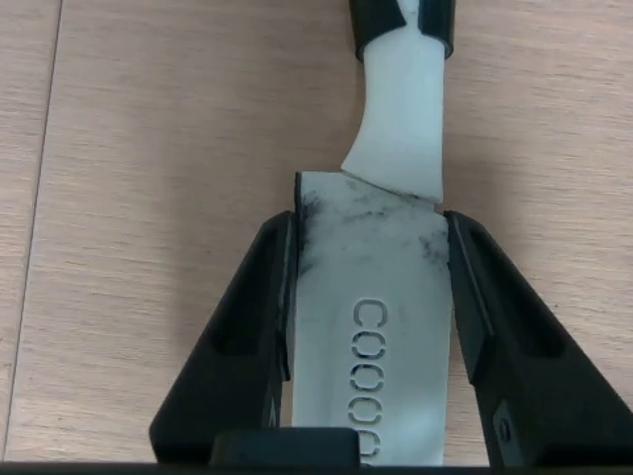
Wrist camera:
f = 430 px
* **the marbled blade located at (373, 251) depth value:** 0.12 m
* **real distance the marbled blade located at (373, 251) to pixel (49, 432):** 0.11 m
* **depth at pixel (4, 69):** 0.14 m
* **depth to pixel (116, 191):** 0.13 m
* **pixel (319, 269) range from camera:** 0.12 m
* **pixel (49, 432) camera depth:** 0.13 m
